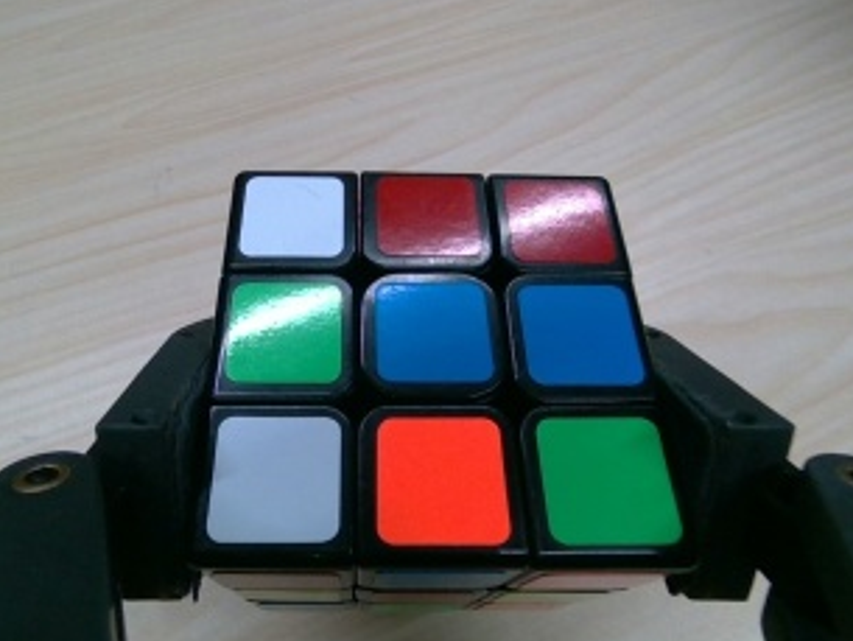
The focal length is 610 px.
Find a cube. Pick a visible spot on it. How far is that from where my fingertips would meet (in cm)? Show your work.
Where the fingertips would meet: at (415, 371), depth ≈ 11.4 cm
Cube: at (437, 379), depth ≈ 7.5 cm
Forward = object depth - fingertip depth = 7.5 - 11.4 = -3.9 cm
Right of the fingertips ≈ 0.0 cm
Down from the fingertips ≈ -0.1 cm
Distance = sqrt(forward^2 + right^2 + down^2) = sqrt((-3.9)^2 + 0.0^2 + (-0.1)^2) = 3.9 cm
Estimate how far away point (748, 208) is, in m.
0.213
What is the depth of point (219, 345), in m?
0.078
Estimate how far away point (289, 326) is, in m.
0.079
